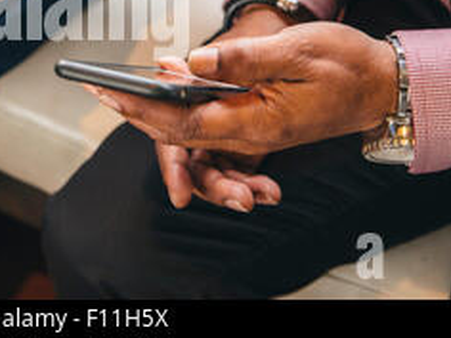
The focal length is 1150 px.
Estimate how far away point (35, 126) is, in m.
0.96
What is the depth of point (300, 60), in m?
0.73
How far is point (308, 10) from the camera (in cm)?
87.1
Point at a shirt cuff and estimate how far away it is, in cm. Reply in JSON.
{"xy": [442, 102], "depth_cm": 73.9}
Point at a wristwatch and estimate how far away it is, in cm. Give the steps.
Position in the image: (394, 123)
Endpoints: (388, 163), (398, 39)
Size in pixels = sqrt((398 - 388)^2 + (163 - 39)^2) = 124 px
Real size: about 8.2 cm
Distance = focal length * real size / size in pixels = 1150 * 8.2 / 124 = 76.0 cm
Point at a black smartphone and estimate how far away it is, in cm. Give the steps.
Position in the image: (146, 81)
Endpoints: (56, 67), (247, 90)
Size in pixels = sqrt((247 - 56)^2 + (90 - 67)^2) = 192 px
Real size: about 11.6 cm
Distance = focal length * real size / size in pixels = 1150 * 11.6 / 192 = 69.5 cm
